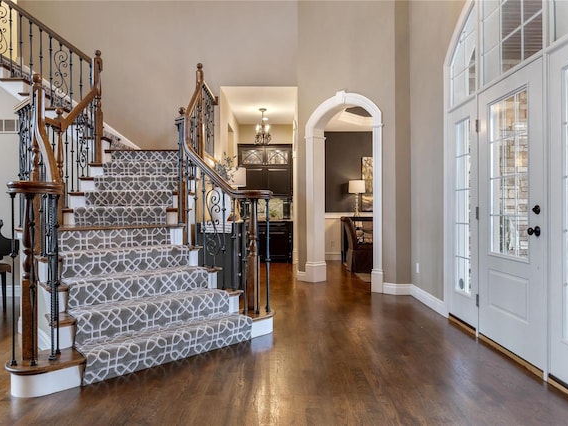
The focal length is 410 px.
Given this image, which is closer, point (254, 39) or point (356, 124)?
point (254, 39)

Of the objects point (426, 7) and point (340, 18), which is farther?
point (340, 18)

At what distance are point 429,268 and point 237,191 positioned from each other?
8.49 feet

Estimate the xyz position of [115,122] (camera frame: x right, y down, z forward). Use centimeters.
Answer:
(-291, -157, 712)

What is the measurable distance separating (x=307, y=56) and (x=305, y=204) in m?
2.30

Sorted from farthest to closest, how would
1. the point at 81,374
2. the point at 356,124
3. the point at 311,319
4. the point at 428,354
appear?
1. the point at 356,124
2. the point at 311,319
3. the point at 428,354
4. the point at 81,374

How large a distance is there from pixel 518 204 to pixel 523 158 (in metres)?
0.34

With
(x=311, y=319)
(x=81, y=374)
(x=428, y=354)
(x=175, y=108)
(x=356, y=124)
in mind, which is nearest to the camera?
(x=81, y=374)

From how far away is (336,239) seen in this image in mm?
9505

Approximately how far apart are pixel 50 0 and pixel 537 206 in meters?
8.01

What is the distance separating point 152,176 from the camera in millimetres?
4977

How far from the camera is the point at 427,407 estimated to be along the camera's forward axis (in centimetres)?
229

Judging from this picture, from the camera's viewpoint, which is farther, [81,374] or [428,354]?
[428,354]

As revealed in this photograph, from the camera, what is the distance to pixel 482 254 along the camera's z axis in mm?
3541

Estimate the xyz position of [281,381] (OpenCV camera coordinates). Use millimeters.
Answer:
(-16, 1085, 2651)

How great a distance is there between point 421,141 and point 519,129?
6.90 feet

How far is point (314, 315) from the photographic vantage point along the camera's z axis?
172 inches

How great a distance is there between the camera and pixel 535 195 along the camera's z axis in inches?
111

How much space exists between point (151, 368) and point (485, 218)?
114 inches

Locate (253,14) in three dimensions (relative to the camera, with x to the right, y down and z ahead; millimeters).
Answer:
(-540, -3514, 7286)

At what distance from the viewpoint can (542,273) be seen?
8.99 feet

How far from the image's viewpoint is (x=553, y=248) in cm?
264

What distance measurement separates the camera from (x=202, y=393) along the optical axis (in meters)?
2.47
